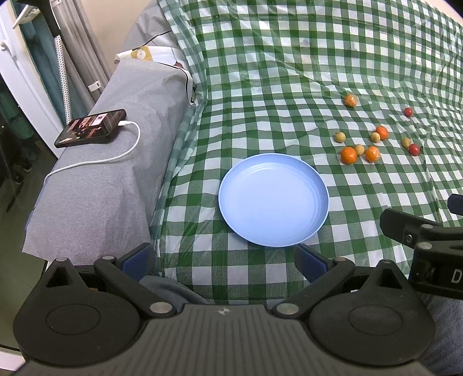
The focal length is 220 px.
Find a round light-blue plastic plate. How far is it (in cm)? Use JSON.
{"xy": [273, 200], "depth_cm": 38.7}
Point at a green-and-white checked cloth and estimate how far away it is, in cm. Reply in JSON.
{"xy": [260, 87], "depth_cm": 59.5}
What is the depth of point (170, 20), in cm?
46.1
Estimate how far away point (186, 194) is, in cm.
40.9
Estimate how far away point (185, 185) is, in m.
0.424
